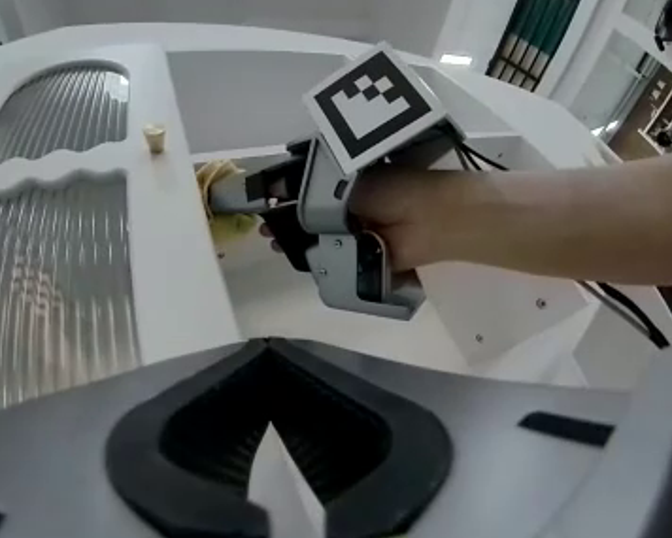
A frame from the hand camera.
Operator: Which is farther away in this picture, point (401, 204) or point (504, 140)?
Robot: Point (504, 140)
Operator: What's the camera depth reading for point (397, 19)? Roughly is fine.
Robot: 315 centimeters
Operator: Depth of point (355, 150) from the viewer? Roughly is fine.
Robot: 15 centimeters
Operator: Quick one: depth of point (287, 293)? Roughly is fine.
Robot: 47 centimeters
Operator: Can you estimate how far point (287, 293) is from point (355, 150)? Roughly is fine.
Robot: 35 centimeters
